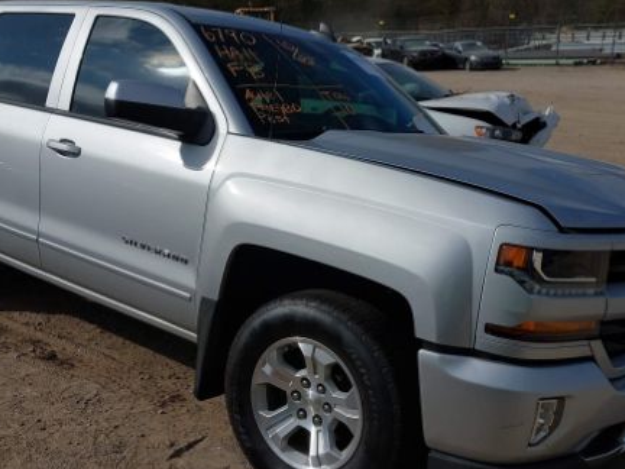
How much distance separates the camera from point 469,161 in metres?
3.12

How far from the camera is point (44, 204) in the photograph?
12.9ft

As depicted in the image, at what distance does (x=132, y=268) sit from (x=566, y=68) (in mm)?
36755

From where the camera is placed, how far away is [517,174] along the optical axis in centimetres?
299

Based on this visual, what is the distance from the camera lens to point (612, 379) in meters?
2.75

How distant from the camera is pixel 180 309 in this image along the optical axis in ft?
11.2

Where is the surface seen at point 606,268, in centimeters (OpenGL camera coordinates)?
(96, -11, -266)

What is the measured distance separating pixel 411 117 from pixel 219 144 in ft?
4.40

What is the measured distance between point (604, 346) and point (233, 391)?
138cm

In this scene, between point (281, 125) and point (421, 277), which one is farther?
point (281, 125)

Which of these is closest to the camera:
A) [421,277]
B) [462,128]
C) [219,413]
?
[421,277]

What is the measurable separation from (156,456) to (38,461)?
49cm

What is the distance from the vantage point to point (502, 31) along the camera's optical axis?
4968 centimetres

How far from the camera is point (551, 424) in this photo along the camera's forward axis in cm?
259

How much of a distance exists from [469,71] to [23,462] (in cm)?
3720

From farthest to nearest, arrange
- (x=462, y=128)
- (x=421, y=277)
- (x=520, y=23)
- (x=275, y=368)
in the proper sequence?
(x=520, y=23)
(x=462, y=128)
(x=275, y=368)
(x=421, y=277)

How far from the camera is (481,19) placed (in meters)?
76.2

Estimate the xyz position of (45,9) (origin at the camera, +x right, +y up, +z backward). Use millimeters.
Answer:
(-1437, 1209, -4305)

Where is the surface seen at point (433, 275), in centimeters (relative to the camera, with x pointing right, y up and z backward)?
(38, -13, -255)

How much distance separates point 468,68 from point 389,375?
3791 cm

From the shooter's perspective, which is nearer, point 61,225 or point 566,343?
point 566,343

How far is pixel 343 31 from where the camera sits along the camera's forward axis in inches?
2802

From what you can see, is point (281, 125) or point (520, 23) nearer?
point (281, 125)
